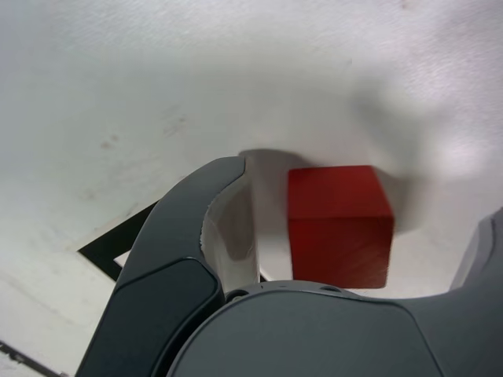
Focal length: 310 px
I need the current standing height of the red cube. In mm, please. 43mm
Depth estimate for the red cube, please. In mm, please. 115mm
